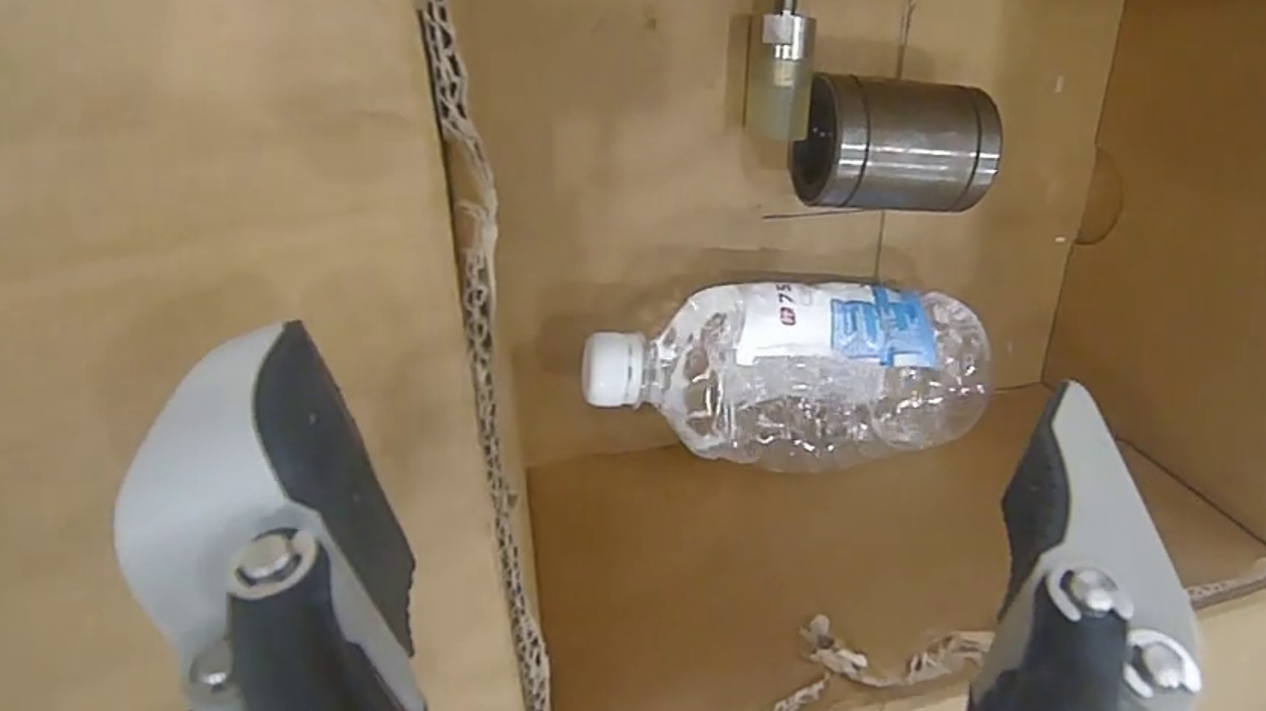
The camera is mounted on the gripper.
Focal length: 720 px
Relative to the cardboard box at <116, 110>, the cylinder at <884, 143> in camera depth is farther.
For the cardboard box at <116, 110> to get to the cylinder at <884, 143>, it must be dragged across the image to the right.
